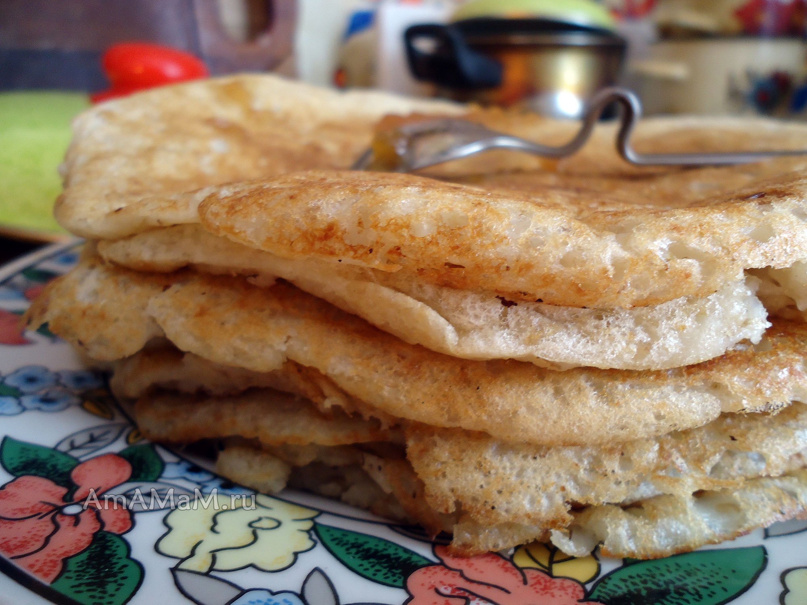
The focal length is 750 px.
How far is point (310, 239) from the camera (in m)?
0.172
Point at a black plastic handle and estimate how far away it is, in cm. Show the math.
Position in the image: (448, 58)
Endpoints: (403, 37), (500, 82)
Apparent size = sqrt((500 - 403)^2 + (82 - 37)^2) = 107 px
Physical size ≈ 7.1 cm
Depth = focal length * physical size / apparent size = 750 * 7.1 / 107 = 49.8 cm
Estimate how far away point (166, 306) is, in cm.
19.9
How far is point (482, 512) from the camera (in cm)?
17.9
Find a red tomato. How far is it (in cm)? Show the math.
Position in the image: (146, 67)
Endpoints: (105, 72), (201, 61)
Apparent size = sqrt((201 - 105)^2 + (72 - 61)^2) = 97 px
Physical size ≈ 5.4 cm
Depth = focal length * physical size / apparent size = 750 * 5.4 / 97 = 41.8 cm
